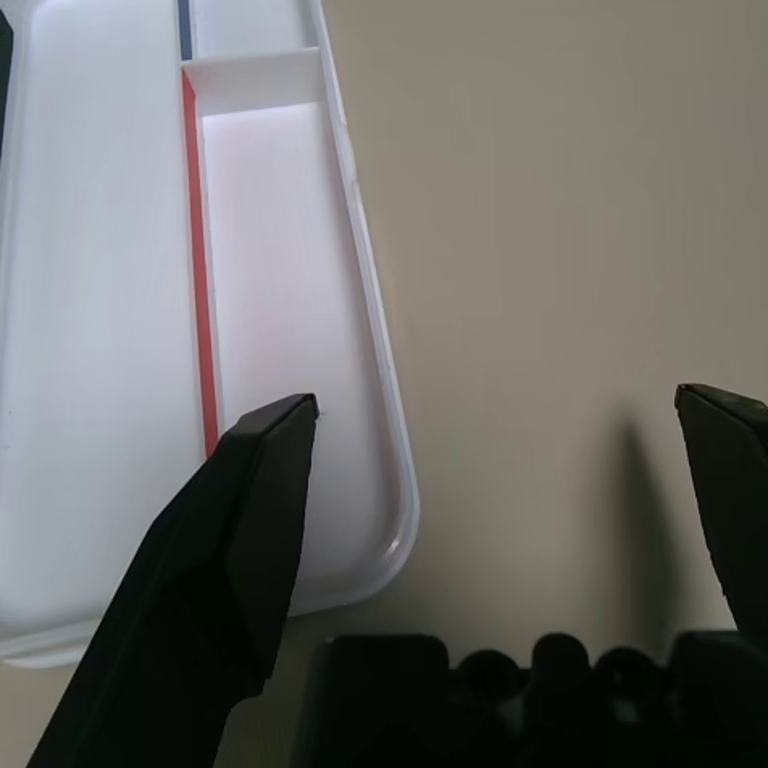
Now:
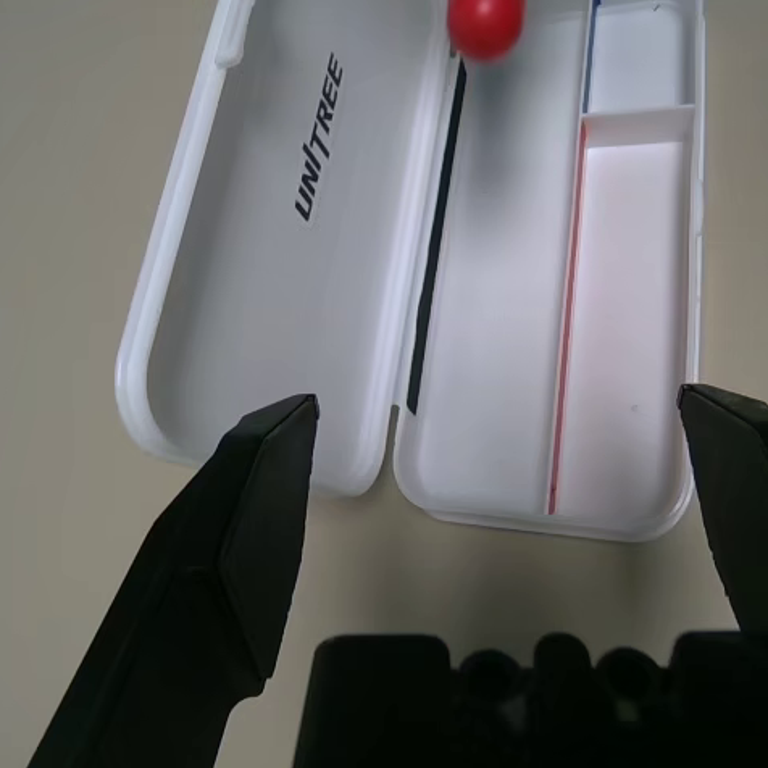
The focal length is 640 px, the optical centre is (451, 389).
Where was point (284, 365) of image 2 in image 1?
out of view
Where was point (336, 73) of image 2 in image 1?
out of view
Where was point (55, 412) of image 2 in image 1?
out of view
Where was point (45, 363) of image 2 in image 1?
out of view
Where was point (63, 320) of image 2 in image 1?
out of view
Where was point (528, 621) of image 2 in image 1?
out of view
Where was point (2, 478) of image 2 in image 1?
out of view
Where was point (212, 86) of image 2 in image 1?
out of view
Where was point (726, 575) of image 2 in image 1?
on the gripper
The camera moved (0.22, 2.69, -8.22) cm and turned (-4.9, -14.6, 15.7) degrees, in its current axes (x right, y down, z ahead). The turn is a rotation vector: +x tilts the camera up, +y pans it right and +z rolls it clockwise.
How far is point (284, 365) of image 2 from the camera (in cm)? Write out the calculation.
In image 1: out of view, so can't triangulate
Depth by eye ~ 16.5 cm
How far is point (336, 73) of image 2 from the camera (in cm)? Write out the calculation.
In image 1: out of view, so can't triangulate
Depth by eye ~ 18.8 cm
